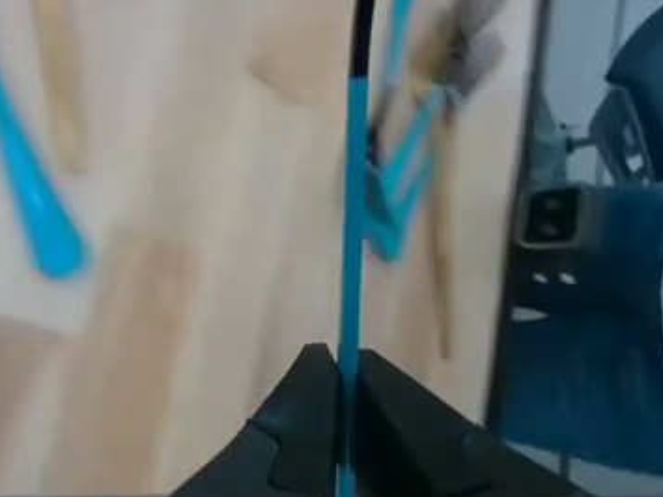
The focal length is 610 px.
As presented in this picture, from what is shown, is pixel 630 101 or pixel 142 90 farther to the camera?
pixel 630 101

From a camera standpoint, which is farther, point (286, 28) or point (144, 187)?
point (286, 28)

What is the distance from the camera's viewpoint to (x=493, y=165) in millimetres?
433

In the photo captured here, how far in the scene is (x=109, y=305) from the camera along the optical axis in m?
0.245

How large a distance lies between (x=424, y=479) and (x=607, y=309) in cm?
42.2

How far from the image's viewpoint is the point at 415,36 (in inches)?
15.14

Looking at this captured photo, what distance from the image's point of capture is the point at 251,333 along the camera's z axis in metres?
0.291

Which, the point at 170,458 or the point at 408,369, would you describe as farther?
the point at 408,369

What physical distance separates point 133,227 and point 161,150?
0.037 meters

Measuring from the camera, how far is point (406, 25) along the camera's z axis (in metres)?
0.380

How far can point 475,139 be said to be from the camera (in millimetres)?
420

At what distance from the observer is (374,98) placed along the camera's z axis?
35.7 cm

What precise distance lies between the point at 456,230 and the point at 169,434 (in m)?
0.228

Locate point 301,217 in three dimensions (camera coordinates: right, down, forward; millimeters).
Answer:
(-16, -16, 316)

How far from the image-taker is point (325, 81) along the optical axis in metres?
0.332

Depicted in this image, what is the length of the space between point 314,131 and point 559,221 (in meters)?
0.187

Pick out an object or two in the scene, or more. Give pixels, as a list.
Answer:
- teal-handled fork (353, 206)

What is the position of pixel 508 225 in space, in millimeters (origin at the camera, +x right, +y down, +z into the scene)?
(125, -16, 440)
